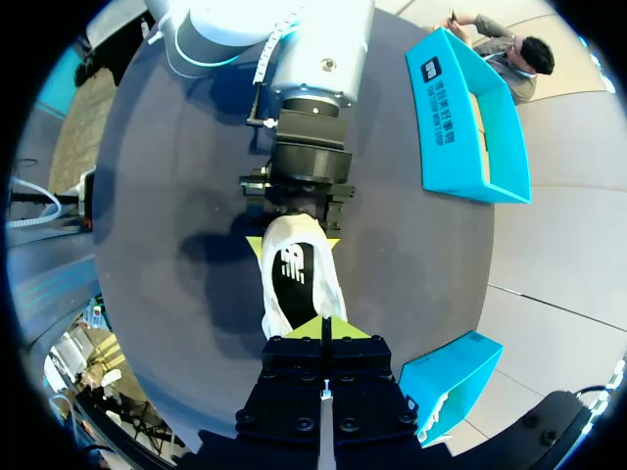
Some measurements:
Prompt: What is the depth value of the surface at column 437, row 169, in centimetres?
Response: 32.4

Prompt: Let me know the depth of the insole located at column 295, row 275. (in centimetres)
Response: 27.2

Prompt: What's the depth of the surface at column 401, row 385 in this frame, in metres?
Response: 0.414

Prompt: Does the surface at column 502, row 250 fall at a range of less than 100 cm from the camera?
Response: yep

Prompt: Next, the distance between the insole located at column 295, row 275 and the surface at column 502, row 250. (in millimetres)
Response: 799

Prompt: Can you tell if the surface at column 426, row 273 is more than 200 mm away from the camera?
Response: yep

